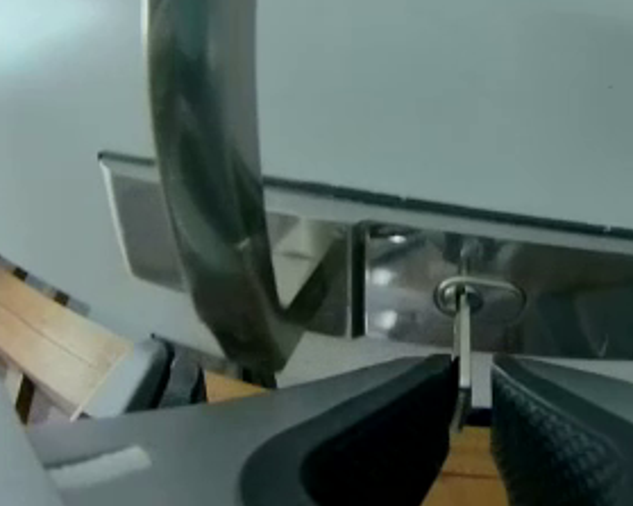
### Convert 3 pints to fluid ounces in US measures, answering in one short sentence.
Three US pints equal 48 US fluid ounces.

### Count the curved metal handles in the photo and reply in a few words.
One handle

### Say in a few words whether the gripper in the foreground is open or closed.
Closed on a thin metal object

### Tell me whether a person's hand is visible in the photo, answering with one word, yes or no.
No

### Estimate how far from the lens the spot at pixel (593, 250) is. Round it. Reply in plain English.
The camera sees the spot at pixel (593, 250) at a depth of 10 centimetres.

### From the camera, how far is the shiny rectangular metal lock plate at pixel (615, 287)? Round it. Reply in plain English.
The shiny rectangular metal lock plate at pixel (615, 287) lies at roughly 11 centimetres from the camera.

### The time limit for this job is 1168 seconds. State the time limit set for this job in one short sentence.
The time limit for this job is 1168 seconds.

